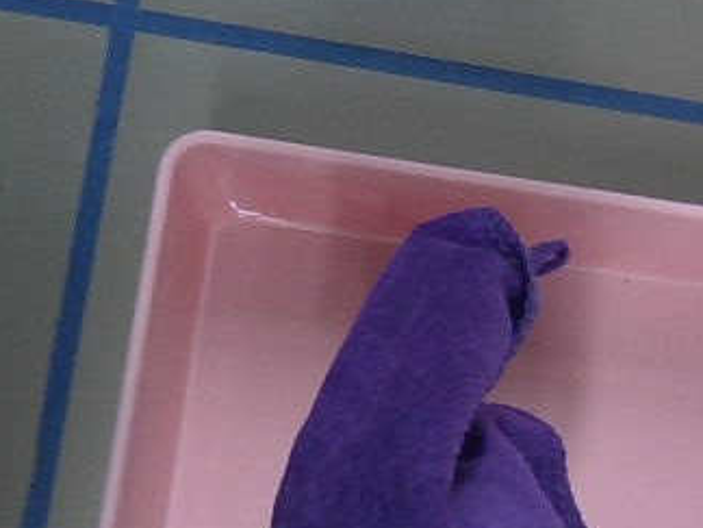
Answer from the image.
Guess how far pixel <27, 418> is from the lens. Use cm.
about 41.4 cm
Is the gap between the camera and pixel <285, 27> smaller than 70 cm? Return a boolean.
true
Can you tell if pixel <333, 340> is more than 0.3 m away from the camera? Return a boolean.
true
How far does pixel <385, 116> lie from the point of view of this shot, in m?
about 0.440 m
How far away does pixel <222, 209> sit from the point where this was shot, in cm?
about 41.3 cm
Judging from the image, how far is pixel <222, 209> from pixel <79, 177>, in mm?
about 65 mm
